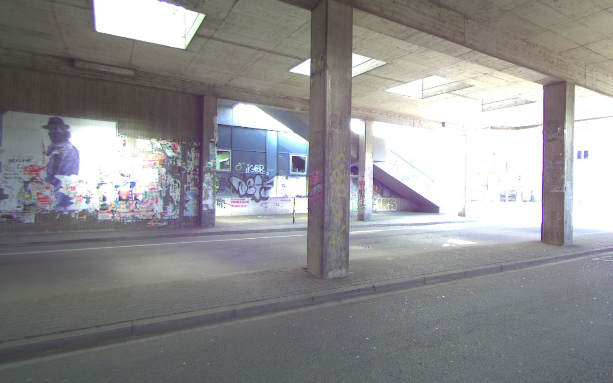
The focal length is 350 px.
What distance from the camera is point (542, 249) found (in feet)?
25.2

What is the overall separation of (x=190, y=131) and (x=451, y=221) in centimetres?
1153

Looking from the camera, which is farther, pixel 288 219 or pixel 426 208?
pixel 426 208

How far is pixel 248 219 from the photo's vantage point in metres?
14.3

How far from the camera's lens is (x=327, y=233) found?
524 centimetres

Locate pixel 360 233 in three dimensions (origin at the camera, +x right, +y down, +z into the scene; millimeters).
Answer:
(1701, 1291, 11041)

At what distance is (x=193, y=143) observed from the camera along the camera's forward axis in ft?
40.8

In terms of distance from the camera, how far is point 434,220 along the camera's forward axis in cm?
1662

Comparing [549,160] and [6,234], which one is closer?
[549,160]

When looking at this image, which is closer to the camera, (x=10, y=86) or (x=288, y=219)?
(x=10, y=86)

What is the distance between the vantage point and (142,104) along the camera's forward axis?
11.6 m

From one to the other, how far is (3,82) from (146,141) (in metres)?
3.75

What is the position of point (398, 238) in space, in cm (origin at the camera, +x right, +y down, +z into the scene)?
(264, 130, 999)

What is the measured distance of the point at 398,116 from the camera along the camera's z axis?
1678 centimetres

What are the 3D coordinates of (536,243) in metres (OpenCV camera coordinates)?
(5.64, 1.23, 8.38)

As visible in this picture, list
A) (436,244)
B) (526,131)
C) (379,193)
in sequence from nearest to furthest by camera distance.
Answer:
1. (436,244)
2. (379,193)
3. (526,131)

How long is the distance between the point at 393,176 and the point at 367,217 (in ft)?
14.1

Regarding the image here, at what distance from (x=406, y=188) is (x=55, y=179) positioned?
16333 millimetres

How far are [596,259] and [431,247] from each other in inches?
132

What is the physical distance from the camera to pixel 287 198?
59.4 feet

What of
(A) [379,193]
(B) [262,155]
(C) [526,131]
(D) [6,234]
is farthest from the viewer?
(C) [526,131]

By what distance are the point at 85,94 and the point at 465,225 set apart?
45.8 feet

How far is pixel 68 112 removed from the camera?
35.1ft
